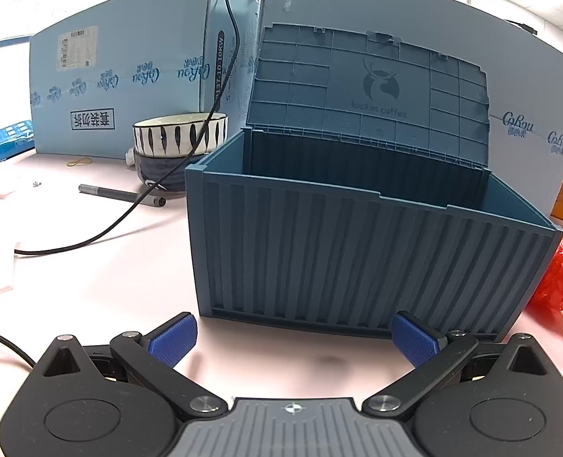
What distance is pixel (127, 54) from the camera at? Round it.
35 centimeters
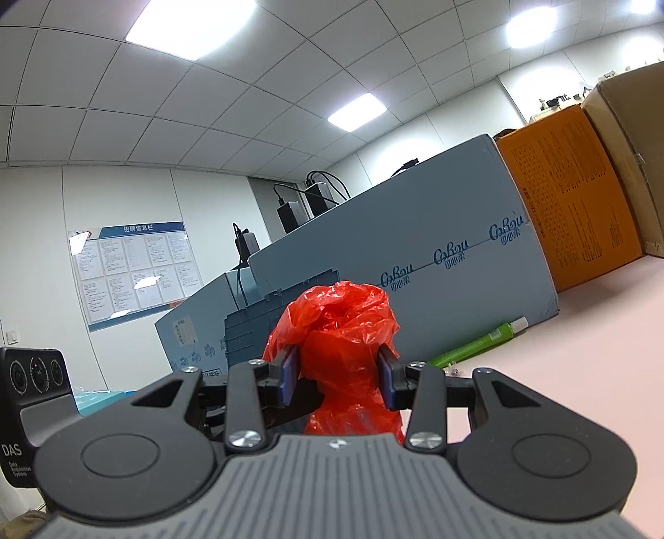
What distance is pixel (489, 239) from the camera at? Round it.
38 centimeters
